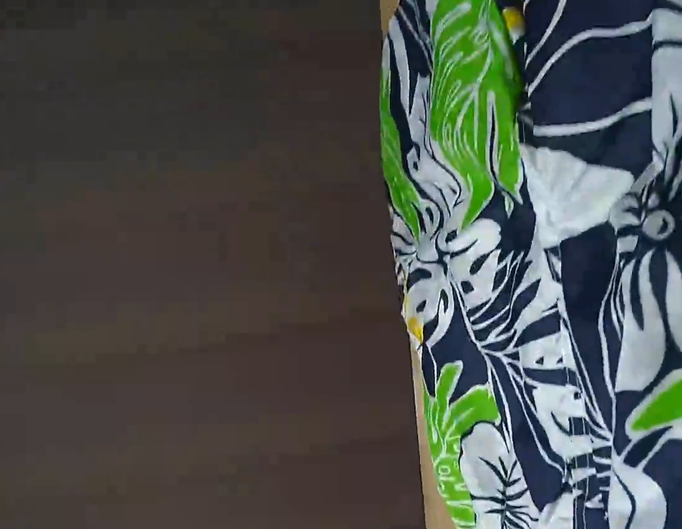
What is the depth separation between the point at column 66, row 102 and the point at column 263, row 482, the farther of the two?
Around 19.6 cm
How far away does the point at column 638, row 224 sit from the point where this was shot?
Around 21.4 cm
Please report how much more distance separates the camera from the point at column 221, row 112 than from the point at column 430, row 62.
Around 58.1 cm
